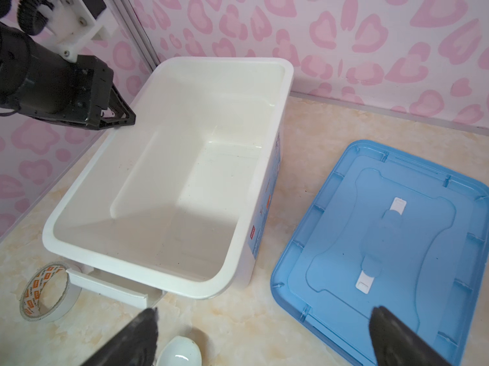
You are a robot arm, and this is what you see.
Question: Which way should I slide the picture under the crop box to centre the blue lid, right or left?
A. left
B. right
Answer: A. left

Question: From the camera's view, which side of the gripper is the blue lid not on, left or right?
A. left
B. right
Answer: A. left

